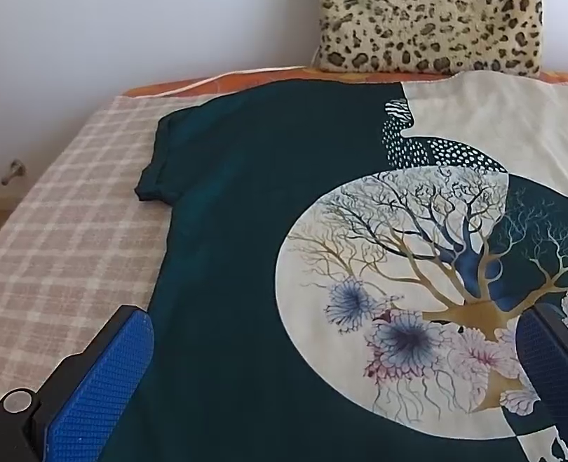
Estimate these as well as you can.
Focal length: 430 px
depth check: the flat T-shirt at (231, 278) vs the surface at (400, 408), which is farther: flat T-shirt at (231, 278)
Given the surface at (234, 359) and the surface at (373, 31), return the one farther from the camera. surface at (373, 31)
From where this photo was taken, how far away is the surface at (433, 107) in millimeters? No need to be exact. 500
